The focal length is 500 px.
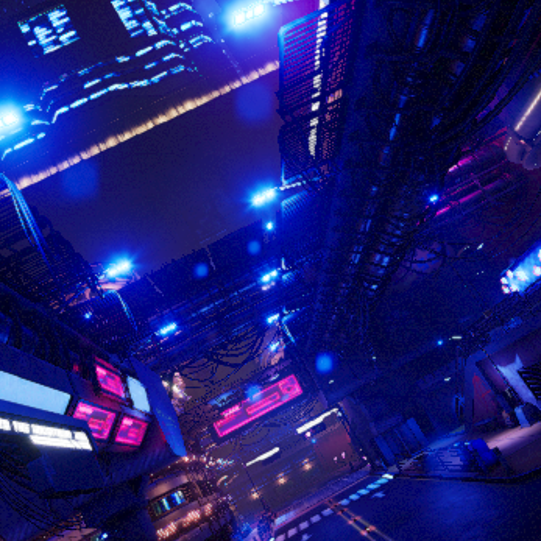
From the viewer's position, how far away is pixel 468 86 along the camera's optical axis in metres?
14.2

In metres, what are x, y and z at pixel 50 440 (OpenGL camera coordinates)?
(-4.16, -3.24, -9.06)

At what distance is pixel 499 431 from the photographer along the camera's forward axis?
3015 centimetres

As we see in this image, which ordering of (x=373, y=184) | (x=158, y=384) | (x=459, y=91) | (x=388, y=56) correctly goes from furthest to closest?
(x=158, y=384), (x=373, y=184), (x=459, y=91), (x=388, y=56)

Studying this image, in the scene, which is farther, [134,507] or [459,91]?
[134,507]

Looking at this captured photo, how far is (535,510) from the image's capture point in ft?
45.9

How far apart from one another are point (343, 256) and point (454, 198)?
19.0m

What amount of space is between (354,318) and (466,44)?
2333 cm

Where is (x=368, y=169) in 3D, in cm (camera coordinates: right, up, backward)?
(337, 341, -1772)

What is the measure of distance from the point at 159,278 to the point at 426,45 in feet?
81.3

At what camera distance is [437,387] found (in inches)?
1784

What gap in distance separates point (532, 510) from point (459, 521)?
3.39 meters

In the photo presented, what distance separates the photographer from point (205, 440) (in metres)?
63.5

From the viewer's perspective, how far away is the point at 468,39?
13.0 m

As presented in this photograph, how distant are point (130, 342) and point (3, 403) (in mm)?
15718

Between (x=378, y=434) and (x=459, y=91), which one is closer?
(x=459, y=91)

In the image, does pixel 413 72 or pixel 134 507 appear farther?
pixel 134 507

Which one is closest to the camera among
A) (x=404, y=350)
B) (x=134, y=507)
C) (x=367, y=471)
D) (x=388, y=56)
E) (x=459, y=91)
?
(x=388, y=56)

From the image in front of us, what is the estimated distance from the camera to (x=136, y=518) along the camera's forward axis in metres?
24.7

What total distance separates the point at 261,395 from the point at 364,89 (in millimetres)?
54399

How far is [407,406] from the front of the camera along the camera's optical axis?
46.0 meters

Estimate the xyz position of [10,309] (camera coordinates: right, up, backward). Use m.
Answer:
(-7.80, -1.22, -14.62)

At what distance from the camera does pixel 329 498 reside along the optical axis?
152 feet
